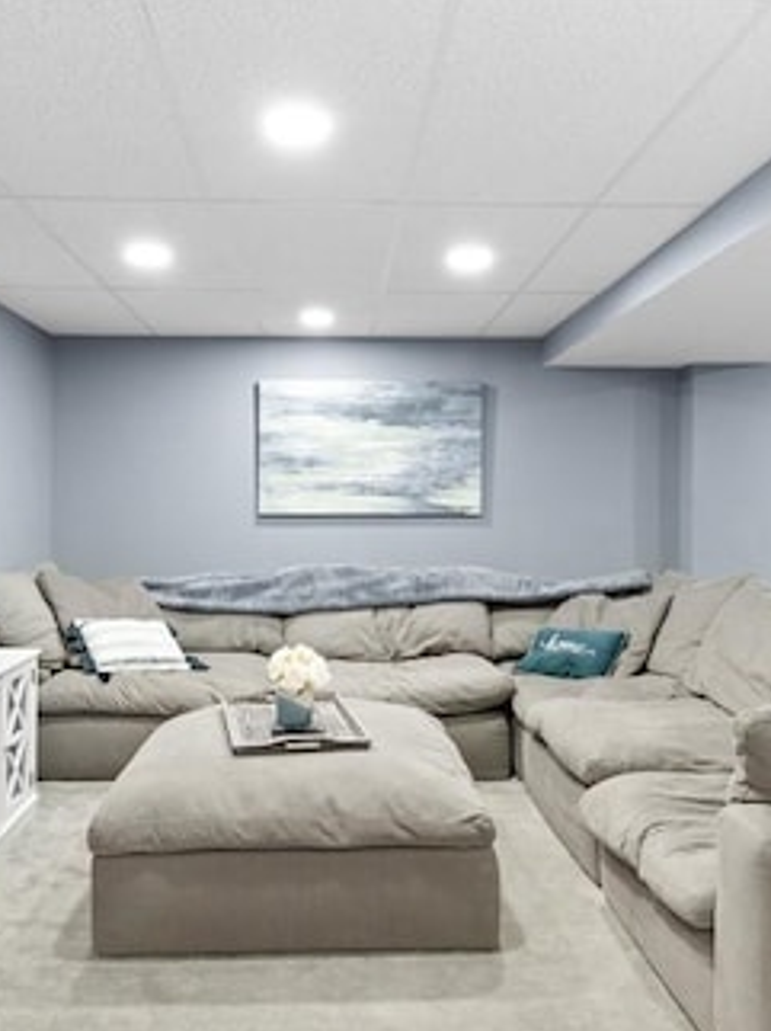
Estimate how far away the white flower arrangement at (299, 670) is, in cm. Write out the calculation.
Opposite edges: (266, 670), (331, 670)
Physical size ≈ 21.7 cm
Size in pixels = 331 − 266 = 65 px
Focal length ≈ 1030 px
Distance = focal length × physical size ÷ size in pixels = 1030 × 21.7 ÷ 65 = 343.9 cm
